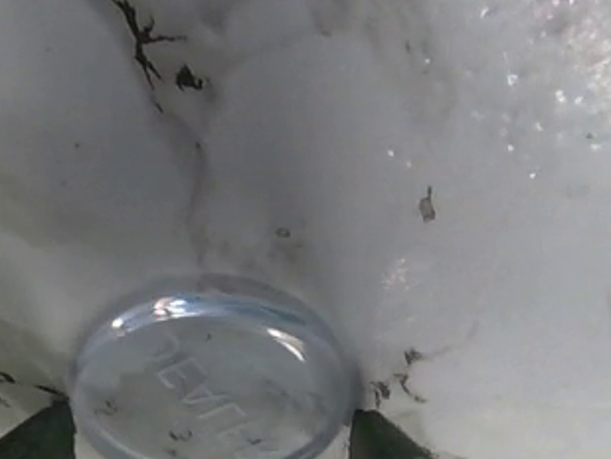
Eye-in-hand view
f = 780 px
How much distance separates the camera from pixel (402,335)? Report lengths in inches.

I'd say 5.4 in.

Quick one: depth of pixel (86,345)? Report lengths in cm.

Its depth is about 13.2 cm.

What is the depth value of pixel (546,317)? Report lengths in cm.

13.8 cm, roughly.

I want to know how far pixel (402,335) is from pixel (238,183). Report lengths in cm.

4.3 cm or so.

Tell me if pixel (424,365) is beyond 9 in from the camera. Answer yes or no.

No

